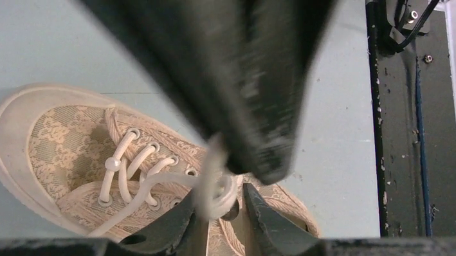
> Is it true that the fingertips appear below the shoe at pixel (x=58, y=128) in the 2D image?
yes
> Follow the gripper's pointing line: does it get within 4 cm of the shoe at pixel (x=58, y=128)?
no
